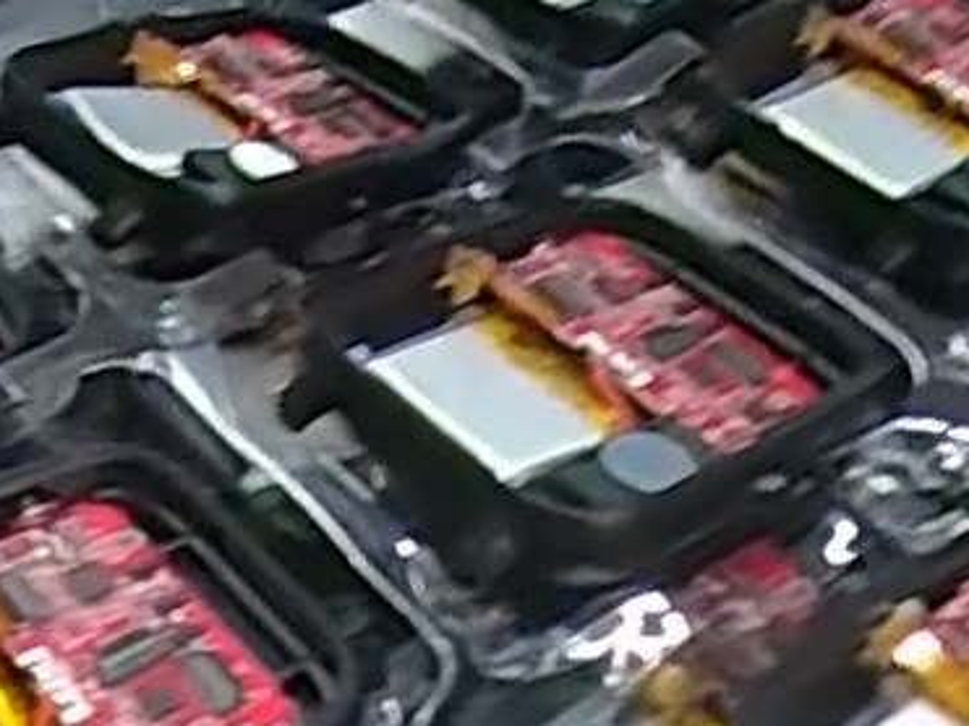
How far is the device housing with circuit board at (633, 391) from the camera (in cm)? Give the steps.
Endpoints: (281, 394), (907, 391)
True span ≈ 5.5 cm
Apparent span = √((907 - 281)² + (394 - 391)²) = 626 px
Focal length ≈ 1720 px
Depth = focal length × true span / apparent span = 1720 × 5.5 / 626 = 15.1 cm
